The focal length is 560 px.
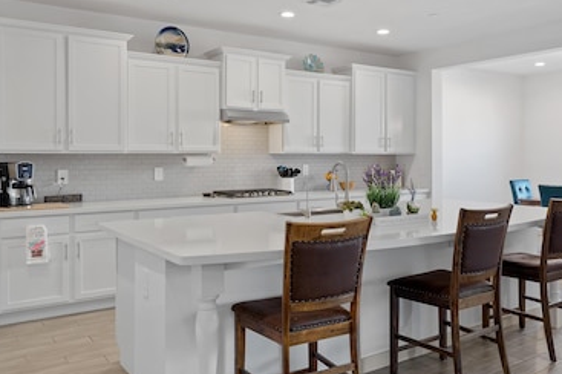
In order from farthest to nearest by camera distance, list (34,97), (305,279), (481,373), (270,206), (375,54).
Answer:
(375,54), (270,206), (34,97), (481,373), (305,279)

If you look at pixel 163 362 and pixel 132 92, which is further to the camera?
pixel 132 92

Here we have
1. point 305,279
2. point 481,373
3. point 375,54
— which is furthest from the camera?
point 375,54

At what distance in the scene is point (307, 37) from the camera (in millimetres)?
6350

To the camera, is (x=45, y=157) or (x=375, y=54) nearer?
(x=45, y=157)

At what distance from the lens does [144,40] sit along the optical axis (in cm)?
564

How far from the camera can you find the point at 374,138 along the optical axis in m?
6.87

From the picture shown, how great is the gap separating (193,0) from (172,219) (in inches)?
86.9

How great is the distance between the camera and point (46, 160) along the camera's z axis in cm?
518

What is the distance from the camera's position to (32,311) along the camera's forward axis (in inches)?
184

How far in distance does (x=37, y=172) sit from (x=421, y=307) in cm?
355

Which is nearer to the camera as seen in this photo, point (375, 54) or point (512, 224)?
point (512, 224)

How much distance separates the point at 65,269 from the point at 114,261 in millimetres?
393

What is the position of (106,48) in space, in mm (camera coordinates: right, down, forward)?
(-1547, -1239, 5053)

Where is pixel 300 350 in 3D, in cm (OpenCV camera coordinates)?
(11, 88, 311)

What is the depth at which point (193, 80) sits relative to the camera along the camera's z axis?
18.3 ft

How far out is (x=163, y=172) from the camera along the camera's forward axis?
580 centimetres

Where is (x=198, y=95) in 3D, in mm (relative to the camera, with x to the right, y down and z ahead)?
(-814, -910, 5606)

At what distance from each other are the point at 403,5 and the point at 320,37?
155 centimetres

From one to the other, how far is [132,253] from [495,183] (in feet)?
24.4

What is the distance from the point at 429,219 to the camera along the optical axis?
3.66m

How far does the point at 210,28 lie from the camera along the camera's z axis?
5.92 m

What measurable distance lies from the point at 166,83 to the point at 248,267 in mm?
3069
